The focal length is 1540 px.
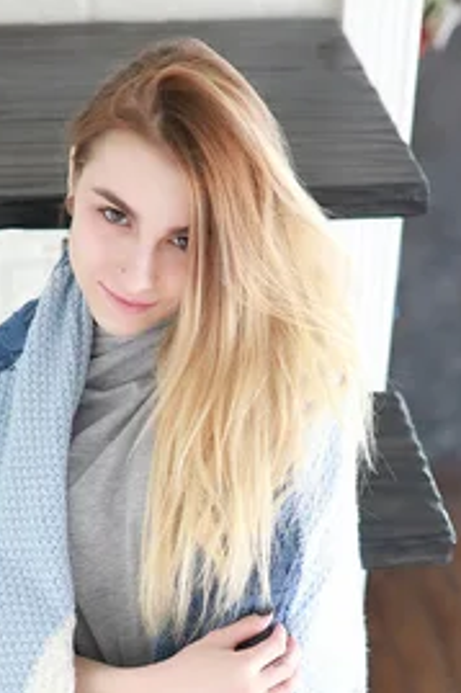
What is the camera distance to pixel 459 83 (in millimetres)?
2877

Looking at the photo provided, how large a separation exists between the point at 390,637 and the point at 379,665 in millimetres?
91

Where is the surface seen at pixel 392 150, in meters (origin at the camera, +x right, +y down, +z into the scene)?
(0.14, -0.17, 1.38)

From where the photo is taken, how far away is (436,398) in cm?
325

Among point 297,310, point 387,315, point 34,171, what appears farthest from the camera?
point 387,315

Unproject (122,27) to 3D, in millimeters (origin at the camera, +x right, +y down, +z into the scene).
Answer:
(-112, -330, 1644)

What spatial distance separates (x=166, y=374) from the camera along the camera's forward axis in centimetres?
116

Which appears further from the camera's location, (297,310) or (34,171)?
(34,171)

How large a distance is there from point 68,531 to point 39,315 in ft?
0.56

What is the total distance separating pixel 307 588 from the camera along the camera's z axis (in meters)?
1.20

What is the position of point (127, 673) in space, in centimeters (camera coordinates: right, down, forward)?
(-8, 25, 117)

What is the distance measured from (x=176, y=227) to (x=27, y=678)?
35 centimetres

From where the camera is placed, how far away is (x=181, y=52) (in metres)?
1.14

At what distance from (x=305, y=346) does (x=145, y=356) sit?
0.13 meters

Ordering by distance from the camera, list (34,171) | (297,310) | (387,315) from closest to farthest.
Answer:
(297,310) < (34,171) < (387,315)

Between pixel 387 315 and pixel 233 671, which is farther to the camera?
pixel 387 315

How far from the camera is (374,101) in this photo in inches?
58.4

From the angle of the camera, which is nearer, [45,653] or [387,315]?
[45,653]

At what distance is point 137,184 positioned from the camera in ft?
3.63

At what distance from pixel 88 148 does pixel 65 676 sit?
0.39m

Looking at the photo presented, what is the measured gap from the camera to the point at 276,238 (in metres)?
1.13

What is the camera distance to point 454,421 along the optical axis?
328 cm

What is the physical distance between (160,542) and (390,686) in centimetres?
158
